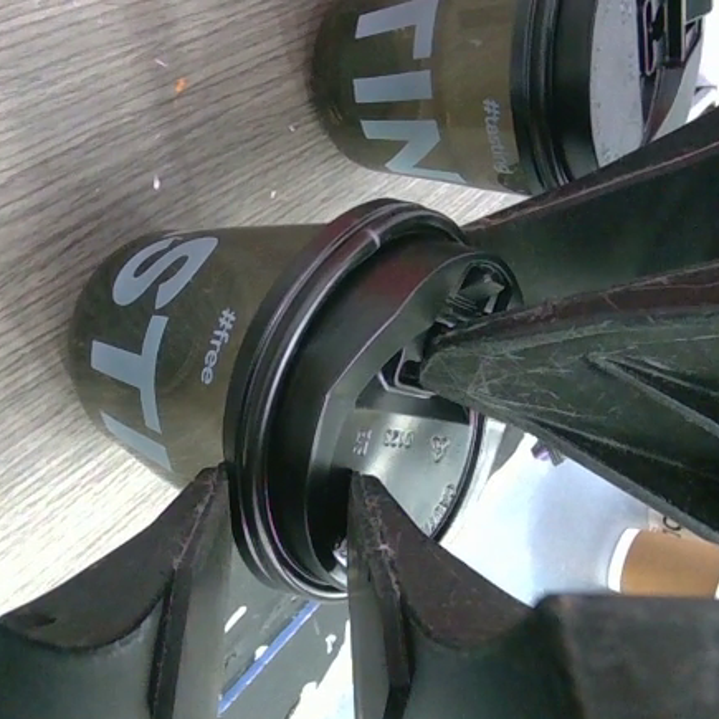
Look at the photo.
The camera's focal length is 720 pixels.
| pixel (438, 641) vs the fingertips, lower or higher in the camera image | Lower |
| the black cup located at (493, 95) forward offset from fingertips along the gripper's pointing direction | 10.4 cm |
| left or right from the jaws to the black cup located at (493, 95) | Right |
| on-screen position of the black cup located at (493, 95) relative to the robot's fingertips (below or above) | Above |
